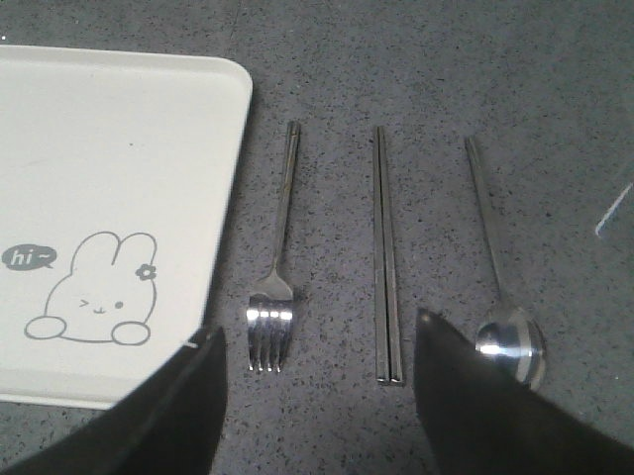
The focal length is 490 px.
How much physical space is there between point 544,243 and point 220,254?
0.654 ft

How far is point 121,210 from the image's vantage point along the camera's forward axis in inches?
12.33

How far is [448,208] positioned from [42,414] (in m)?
0.26

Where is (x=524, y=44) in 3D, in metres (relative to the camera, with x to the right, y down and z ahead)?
(0.179, -0.155, 0.419)

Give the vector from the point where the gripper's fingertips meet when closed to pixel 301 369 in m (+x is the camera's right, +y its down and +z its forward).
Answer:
(-0.009, 0.044, 0.141)

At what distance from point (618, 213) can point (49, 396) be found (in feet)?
1.14

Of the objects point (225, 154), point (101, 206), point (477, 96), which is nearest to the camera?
point (101, 206)

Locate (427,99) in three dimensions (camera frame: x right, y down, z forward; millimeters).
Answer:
(88, -98, 378)

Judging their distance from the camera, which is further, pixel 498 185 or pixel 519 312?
pixel 498 185

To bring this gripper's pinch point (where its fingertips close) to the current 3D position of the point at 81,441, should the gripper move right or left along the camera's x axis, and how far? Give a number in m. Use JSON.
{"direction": "left", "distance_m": 0.036}

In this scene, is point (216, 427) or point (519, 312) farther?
point (519, 312)

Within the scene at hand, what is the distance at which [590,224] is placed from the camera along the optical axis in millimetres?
312

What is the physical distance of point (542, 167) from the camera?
13.34 inches

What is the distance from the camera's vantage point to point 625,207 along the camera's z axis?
32.0cm

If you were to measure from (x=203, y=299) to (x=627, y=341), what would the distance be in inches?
9.11

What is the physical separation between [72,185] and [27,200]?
1.12 inches

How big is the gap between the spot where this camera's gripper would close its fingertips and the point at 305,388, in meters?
0.14

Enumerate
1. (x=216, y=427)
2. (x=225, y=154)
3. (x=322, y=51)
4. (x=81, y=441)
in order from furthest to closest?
(x=322, y=51)
(x=225, y=154)
(x=216, y=427)
(x=81, y=441)

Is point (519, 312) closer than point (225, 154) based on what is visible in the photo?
Yes

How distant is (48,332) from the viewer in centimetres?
26.6

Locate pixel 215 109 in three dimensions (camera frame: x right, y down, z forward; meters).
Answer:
(-0.074, -0.088, 0.367)

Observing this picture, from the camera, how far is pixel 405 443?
0.24 meters

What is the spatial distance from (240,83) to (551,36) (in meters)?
0.27

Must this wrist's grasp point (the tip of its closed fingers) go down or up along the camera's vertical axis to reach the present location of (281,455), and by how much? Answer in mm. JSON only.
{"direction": "down", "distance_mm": 77}

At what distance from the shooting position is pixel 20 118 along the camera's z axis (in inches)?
14.15

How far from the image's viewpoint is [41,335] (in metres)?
0.27

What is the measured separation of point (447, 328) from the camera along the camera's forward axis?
108mm
